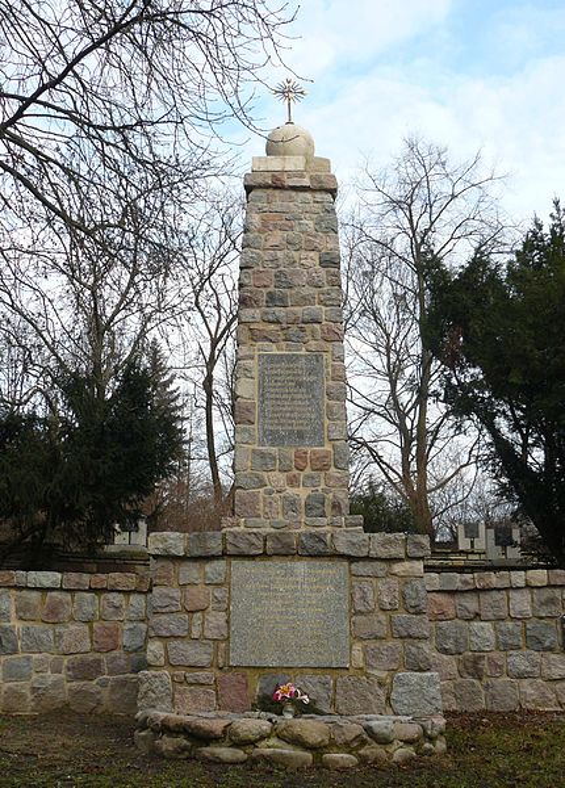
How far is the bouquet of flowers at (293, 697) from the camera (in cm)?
590.2
